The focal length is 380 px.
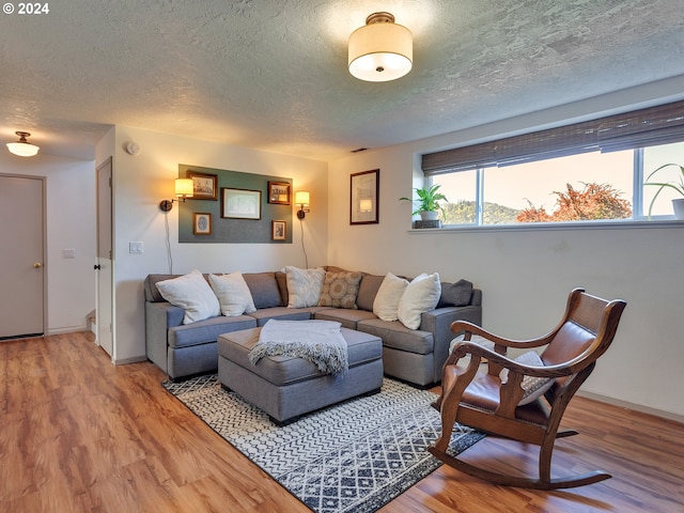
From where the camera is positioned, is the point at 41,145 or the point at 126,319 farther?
the point at 41,145

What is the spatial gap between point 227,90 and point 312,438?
7.97 ft

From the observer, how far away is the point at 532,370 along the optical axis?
1766 millimetres

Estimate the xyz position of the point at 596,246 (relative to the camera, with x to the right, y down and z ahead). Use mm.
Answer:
(1944, -77, 2900)

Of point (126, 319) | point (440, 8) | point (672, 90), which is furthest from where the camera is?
point (126, 319)

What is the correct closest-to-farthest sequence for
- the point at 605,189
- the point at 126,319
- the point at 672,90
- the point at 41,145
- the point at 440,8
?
the point at 440,8, the point at 672,90, the point at 605,189, the point at 126,319, the point at 41,145

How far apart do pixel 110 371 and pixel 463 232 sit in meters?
3.54

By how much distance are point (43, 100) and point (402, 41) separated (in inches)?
111

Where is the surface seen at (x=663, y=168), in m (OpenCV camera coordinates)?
(2.32, -0.64, 2.75)

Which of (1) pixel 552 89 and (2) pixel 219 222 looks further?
(2) pixel 219 222

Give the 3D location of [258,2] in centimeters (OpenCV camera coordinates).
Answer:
(-38, -116, 174)

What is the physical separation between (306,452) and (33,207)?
15.5ft

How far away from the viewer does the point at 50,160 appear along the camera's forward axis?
4.75 meters

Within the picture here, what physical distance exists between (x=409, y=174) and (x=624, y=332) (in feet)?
7.98

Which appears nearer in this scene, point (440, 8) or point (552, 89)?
point (440, 8)

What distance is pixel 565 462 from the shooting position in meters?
2.05

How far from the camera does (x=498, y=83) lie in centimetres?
265

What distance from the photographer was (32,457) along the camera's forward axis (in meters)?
2.05

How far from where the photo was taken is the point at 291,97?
290 centimetres

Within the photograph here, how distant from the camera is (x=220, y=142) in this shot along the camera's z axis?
4195 mm

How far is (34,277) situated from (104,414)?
3148mm

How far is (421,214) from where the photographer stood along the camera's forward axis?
4086mm

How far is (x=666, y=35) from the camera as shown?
204cm
